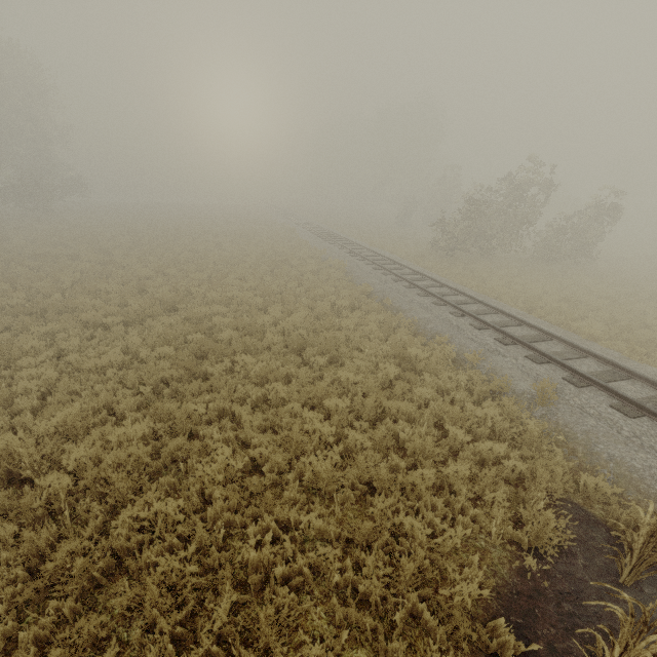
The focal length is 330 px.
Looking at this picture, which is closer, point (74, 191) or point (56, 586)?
point (56, 586)

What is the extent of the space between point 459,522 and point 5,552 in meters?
6.54

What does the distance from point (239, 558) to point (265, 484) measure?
137 centimetres

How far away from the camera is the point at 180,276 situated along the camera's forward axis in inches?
663

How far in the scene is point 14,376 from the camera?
8078 millimetres

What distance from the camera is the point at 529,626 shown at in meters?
4.28

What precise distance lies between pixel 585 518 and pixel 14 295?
18.6 m

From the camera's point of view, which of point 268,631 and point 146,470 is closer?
point 268,631

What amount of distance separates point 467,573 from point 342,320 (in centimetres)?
852

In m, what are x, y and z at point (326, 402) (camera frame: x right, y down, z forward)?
(-0.03, 1.69, 7.46)

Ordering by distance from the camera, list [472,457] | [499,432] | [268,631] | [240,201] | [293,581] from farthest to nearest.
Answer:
[240,201] > [499,432] > [472,457] > [293,581] > [268,631]

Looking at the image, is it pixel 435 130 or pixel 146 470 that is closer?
pixel 146 470

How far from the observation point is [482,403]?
26.1ft

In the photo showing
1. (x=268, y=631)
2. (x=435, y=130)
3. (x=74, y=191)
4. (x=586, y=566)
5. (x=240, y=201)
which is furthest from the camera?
(x=240, y=201)

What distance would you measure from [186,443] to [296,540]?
2.88 meters

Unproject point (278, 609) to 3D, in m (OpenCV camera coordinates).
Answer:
(-0.64, 3.60, 4.21)

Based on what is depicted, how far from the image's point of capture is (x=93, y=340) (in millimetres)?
10086

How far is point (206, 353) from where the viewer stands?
9.86m

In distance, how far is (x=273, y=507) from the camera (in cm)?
541

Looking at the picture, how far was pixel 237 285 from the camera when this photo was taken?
51.8 ft

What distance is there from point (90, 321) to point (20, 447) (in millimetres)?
6207

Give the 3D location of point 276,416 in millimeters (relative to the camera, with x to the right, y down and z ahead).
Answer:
(-1155, 1955, 7316)
